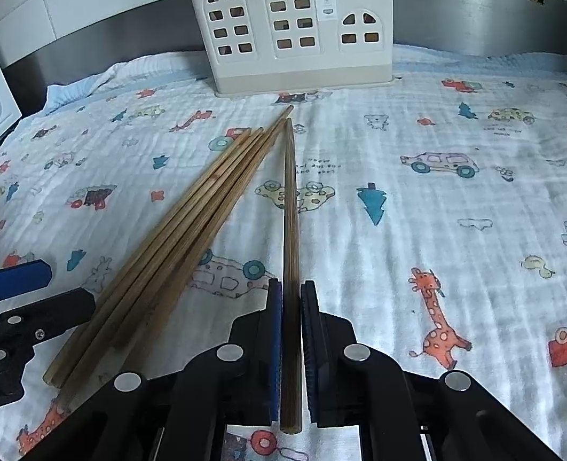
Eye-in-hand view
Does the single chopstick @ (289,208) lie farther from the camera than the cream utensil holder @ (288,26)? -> Nope.
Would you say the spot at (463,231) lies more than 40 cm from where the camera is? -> Nope.
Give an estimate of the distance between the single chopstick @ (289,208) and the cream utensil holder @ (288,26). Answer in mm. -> 195
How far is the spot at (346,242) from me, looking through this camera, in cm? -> 17.4
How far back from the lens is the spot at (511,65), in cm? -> 31.8
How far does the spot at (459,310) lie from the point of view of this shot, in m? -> 0.138
